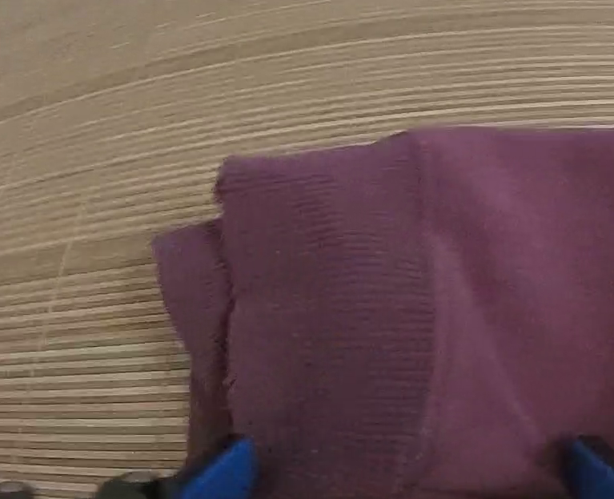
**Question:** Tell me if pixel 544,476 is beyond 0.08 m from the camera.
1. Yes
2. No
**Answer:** 1

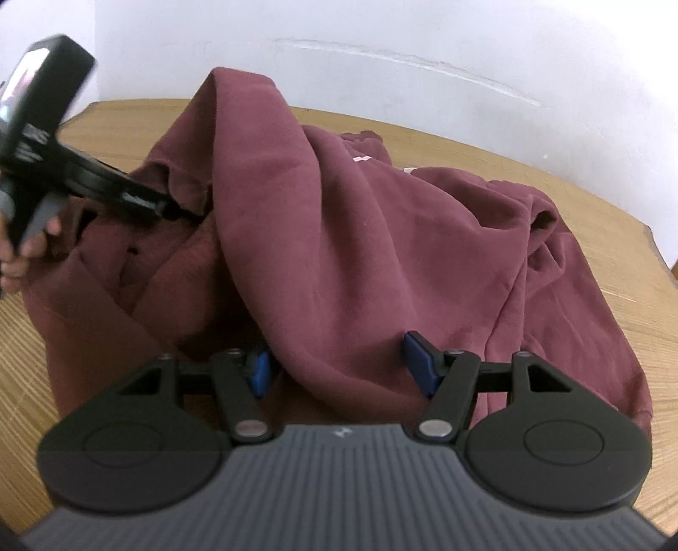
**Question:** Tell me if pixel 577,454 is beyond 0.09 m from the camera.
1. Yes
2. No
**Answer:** 2

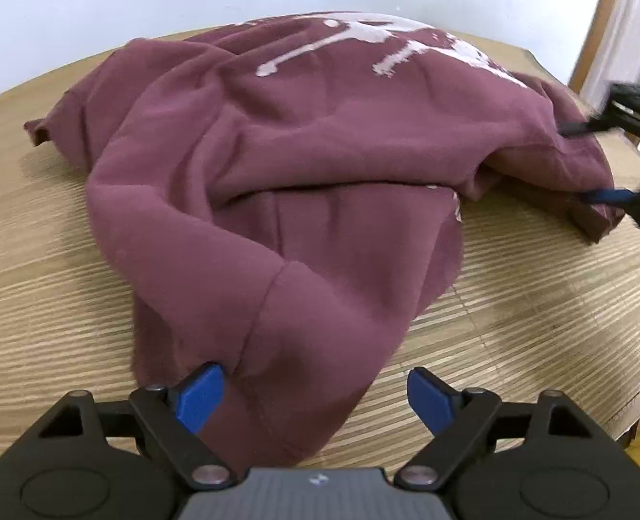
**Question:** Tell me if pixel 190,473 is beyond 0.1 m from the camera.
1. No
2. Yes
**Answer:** 1

